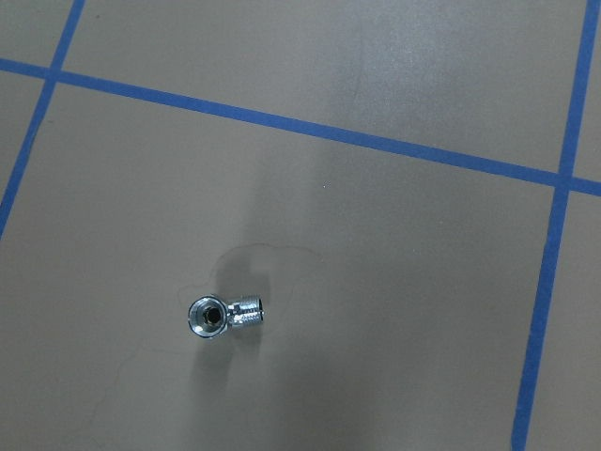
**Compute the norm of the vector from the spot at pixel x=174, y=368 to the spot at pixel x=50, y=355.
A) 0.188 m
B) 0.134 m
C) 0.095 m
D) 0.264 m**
C) 0.095 m

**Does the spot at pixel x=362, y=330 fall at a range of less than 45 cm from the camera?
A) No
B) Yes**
B) Yes

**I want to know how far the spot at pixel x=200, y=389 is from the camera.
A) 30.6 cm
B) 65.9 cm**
A) 30.6 cm

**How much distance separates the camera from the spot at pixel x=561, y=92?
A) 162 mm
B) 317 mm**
B) 317 mm

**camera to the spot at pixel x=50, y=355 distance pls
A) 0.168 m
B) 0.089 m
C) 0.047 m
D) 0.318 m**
D) 0.318 m

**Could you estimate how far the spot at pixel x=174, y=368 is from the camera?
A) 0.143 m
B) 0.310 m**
B) 0.310 m

